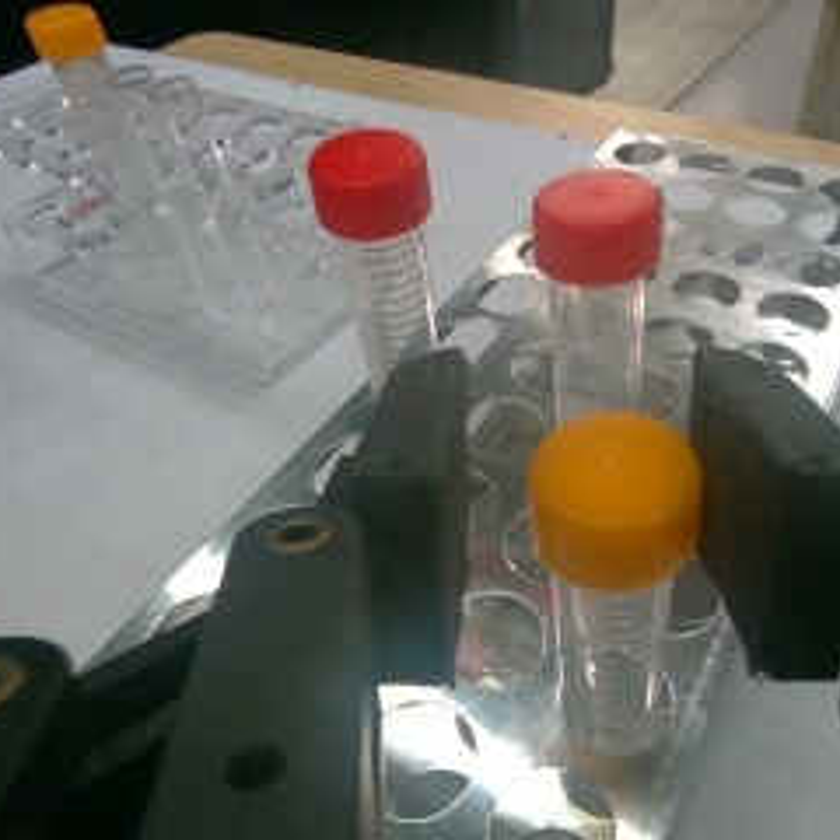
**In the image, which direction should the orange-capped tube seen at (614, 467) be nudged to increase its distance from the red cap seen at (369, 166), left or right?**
Right

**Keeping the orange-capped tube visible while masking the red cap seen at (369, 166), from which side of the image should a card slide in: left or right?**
Left

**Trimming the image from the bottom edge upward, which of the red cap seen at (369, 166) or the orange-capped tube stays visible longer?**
The red cap

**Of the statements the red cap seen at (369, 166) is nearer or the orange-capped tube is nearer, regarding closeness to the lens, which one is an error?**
The red cap is nearer

